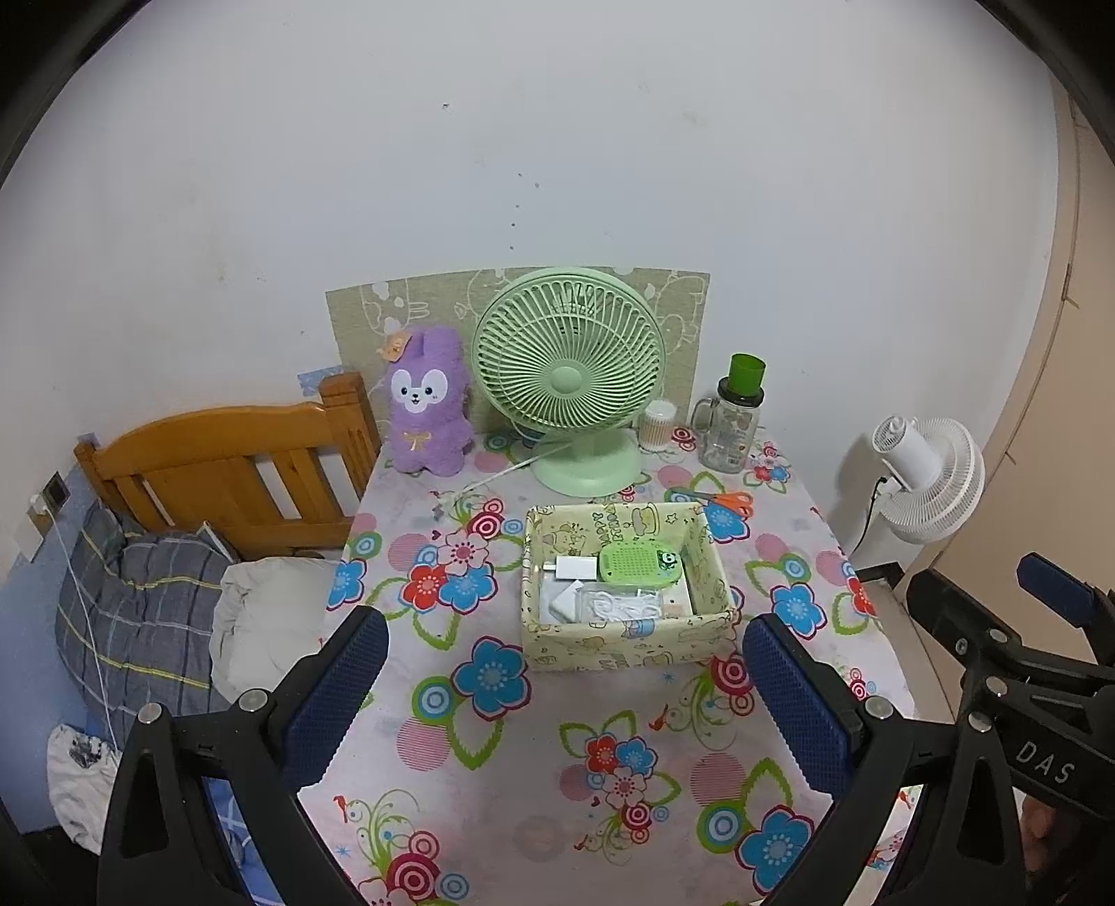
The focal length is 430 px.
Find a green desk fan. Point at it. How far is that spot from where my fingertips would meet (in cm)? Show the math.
Where the fingertips would meet: pixel (561, 599), depth: about 13.1 cm
Green desk fan: pixel (566, 347), depth: about 42.3 cm
Forward = object depth - fingertip depth = 42.3 - 13.1 = 29.2 cm
Right of the fingertips: about 0.5 cm
Down from the fingertips: about -17.8 cm
Distance = sqrt(forward^2 + right^2 + down^2) = sqrt(29.2^2 + 0.5^2 + (-17.8)^2) = 34.2 cm
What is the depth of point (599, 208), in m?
0.511
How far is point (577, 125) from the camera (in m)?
0.421
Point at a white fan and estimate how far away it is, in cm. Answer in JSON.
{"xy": [927, 498], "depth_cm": 64.4}
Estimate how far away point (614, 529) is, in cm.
48.8
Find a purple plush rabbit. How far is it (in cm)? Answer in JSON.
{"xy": [427, 382], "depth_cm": 59.4}
